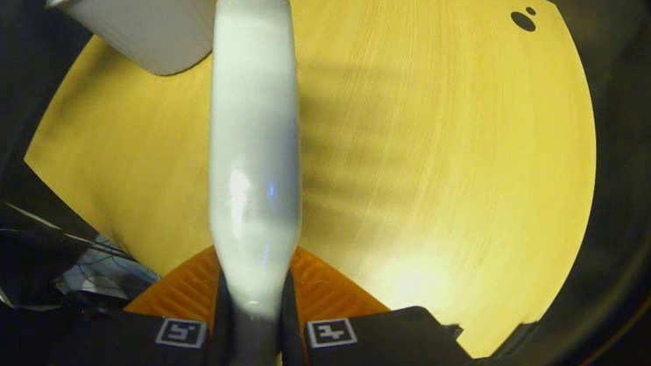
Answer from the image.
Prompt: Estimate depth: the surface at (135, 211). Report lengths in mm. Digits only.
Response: 354

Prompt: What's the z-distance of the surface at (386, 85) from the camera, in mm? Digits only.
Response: 356

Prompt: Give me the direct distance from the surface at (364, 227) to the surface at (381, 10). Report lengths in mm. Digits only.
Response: 374

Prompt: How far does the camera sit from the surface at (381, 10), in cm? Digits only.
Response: 37.5

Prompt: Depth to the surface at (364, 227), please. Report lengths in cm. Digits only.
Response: 33.1

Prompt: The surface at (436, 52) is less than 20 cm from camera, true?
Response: No.

